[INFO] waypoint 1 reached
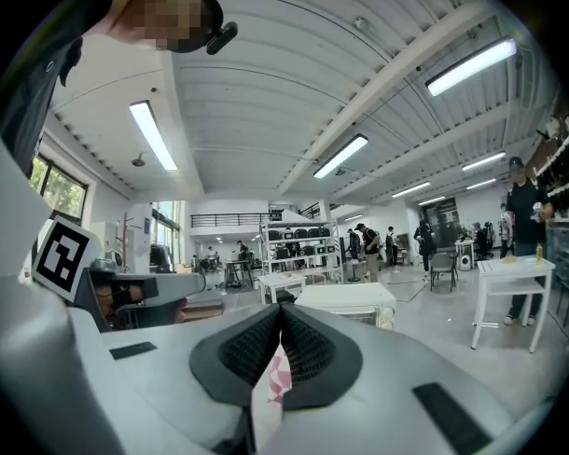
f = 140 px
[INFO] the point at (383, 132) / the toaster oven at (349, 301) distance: 274 centimeters
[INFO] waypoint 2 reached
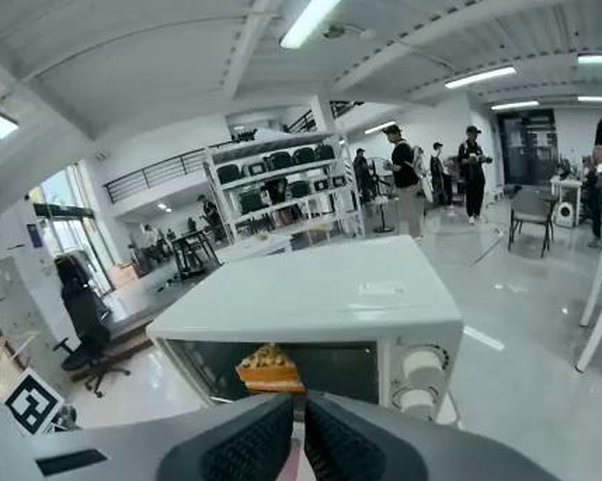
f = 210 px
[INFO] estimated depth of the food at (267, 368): 29 centimeters
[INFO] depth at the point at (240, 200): 260 centimeters
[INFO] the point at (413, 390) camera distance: 18 centimeters
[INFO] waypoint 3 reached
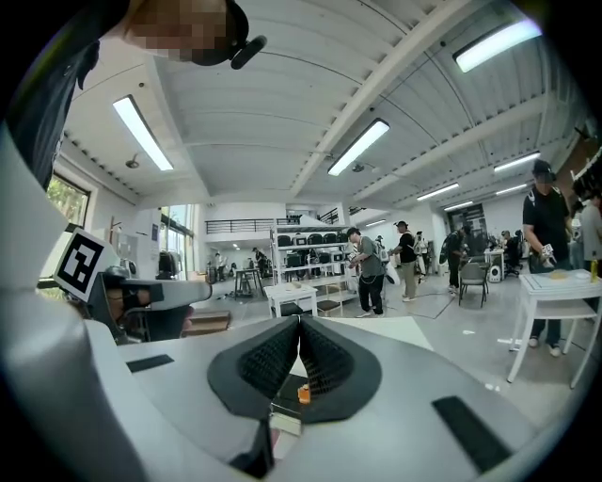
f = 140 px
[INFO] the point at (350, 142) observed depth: 192 centimeters
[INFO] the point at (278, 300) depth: 168 centimeters
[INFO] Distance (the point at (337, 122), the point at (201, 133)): 177 centimeters
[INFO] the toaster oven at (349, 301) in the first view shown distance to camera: 51 centimeters
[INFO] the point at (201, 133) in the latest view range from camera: 134 centimeters
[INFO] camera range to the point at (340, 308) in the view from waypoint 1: 50 centimeters
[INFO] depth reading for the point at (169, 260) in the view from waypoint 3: 325 centimeters
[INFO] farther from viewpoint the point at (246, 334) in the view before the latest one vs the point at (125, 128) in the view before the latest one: the point at (125, 128) in the view before the latest one
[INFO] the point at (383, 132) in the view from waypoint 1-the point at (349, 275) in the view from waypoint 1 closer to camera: the point at (383, 132) in the view from waypoint 1
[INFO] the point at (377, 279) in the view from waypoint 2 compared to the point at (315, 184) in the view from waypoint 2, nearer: the point at (377, 279) in the view from waypoint 2
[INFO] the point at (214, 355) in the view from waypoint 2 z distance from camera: 37 centimeters
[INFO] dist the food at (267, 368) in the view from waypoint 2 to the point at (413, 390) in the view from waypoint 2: 22 centimeters
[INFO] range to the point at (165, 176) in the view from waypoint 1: 232 centimeters
